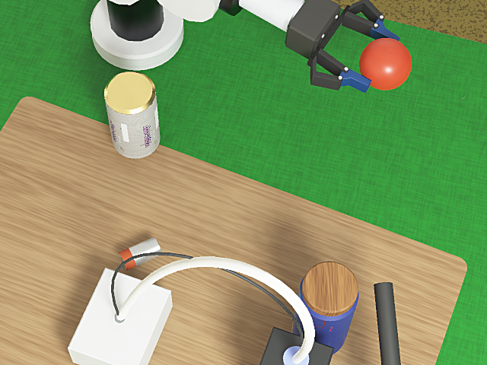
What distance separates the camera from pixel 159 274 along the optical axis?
1068mm

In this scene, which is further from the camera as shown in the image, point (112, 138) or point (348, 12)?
point (112, 138)

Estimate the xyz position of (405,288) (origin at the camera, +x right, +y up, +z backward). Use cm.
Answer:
(20.9, -13.7, -128.7)

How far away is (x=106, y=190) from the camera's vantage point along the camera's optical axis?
52.98 inches

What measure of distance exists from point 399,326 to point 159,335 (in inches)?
11.95

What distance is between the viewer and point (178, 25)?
4.720 ft

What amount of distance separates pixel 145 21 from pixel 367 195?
391mm

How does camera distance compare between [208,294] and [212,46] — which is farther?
[212,46]

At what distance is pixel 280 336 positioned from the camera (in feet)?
3.670

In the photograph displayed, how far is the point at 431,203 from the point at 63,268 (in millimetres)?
497

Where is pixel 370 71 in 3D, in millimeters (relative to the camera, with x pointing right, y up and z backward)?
(155, 136, -1222)

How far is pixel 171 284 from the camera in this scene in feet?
4.208

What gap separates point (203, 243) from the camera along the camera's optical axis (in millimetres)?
1311

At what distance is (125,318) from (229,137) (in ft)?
1.056

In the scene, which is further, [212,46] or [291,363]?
[212,46]

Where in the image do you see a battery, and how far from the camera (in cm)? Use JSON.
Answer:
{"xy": [138, 249], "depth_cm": 127.6}

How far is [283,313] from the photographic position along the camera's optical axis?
126.7 centimetres

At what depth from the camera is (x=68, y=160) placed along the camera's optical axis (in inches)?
53.80
